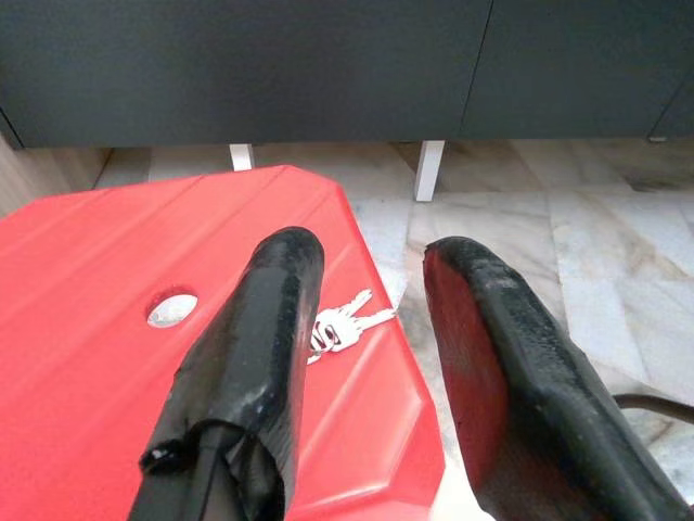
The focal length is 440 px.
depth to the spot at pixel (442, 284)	3 in.
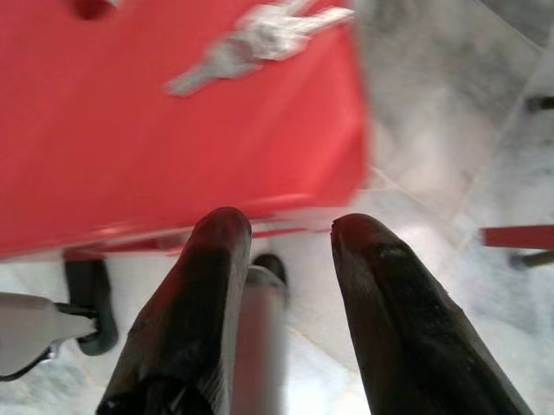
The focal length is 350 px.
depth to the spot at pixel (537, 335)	24 in.
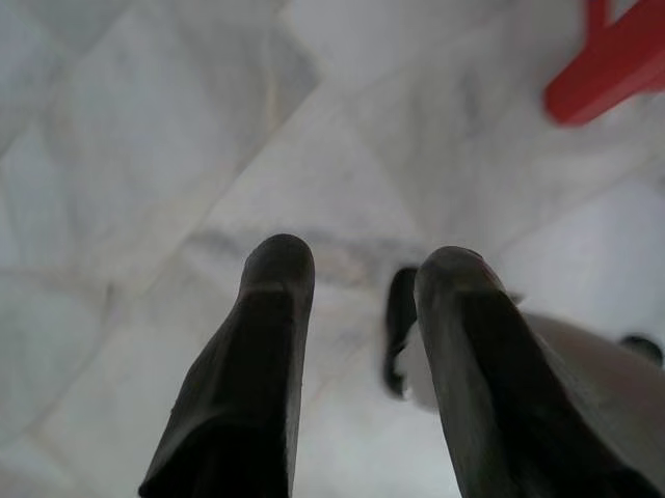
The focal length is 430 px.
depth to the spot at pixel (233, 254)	26 in.
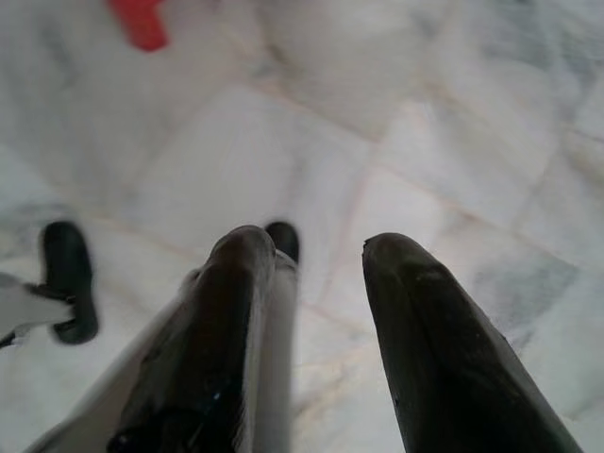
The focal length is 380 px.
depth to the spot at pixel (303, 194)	24 in.
